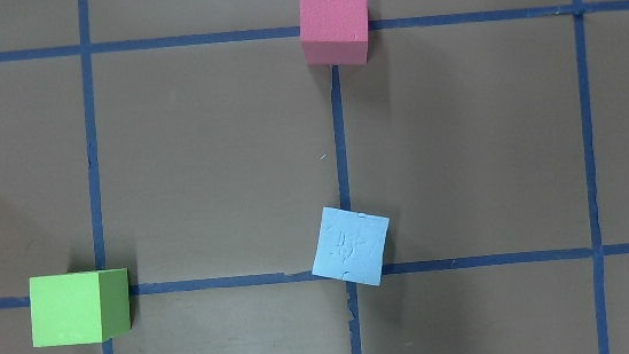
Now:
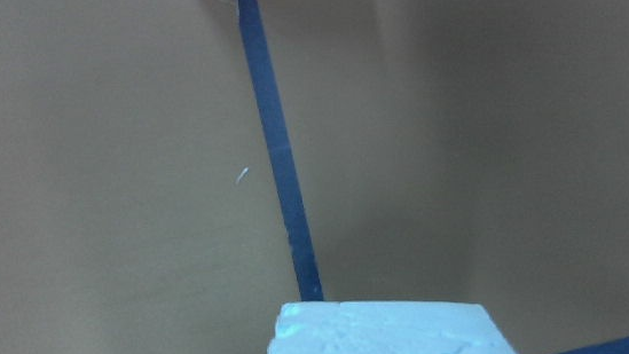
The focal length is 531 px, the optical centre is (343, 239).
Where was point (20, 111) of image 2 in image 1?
[230, 118]
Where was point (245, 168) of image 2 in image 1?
[324, 155]
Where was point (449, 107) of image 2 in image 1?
[419, 139]
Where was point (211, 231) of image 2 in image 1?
[305, 181]
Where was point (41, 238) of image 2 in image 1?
[229, 174]
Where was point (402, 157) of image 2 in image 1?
[395, 159]
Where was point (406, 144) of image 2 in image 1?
[397, 153]
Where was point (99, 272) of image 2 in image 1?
[252, 192]
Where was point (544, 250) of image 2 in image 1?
[456, 209]
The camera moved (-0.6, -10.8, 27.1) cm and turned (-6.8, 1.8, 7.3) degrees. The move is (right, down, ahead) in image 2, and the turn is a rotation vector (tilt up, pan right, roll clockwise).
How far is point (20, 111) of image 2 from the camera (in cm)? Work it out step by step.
In image 1: (230, 118)
Lens distortion: small
With the camera's turn undone = (230, 118) rotated by (6.8, -1.8, -7.3) degrees = (189, 66)
Parallax in x = 189 - 20 = 169 px
Pixels from centre = 189 - 343 = -154 px
Depth = (focal length · move right - pixels from centre · move ahead) / parallax = (531 · (-0.6) - (-154) · 27.1) / 169 = (-318.6 - (-4173.4)) / 169 = 3854.8 / 169 = 22.8 cm
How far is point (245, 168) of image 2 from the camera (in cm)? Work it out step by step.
In image 1: (324, 155)
Lens distortion: small
With the camera's turn undone = (324, 155) rotated by (6.8, -1.8, -7.3) degrees = (292, 93)
Parallax in y = 93 - 168 = -75 px
Pixels from centre = 93 - 239 = -146 px
Depth = (focal length · move down - pixels from centre · move ahead) / parallax = (531 · (-10.8) - (-146) · 27.1) / (-75) = (-5734.8 - (-3956.6)) / (-75) = -1778.2 / (-75) = 23.7 cm
